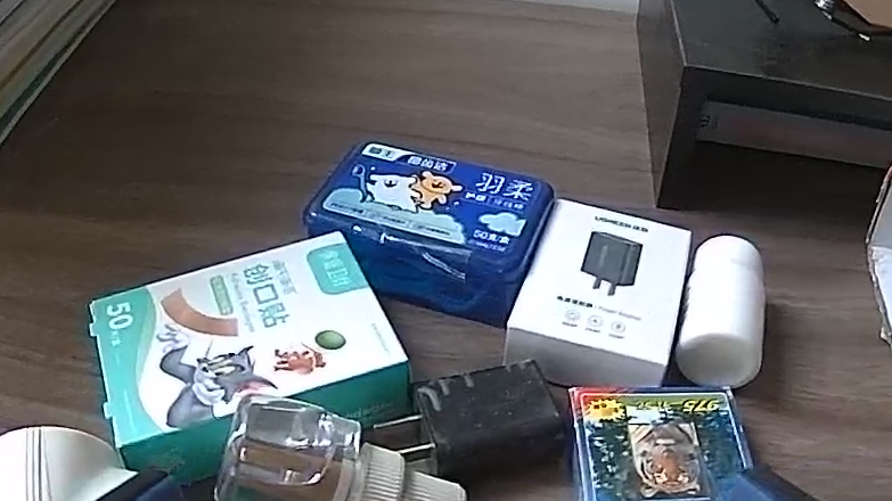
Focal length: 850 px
To push the white bottle at pixel (721,310) toward the black plug adapter, which side of the white bottle at pixel (721,310) does my hand go on, left or right, from the camera's view?
right
Scanning the image from left to right, is the white bottle at pixel (721,310) passed before the black plug adapter?
no
To move the green plaster box at pixel (246,355) farther from the middle of the picture, which way would it have to go, left or right?
left
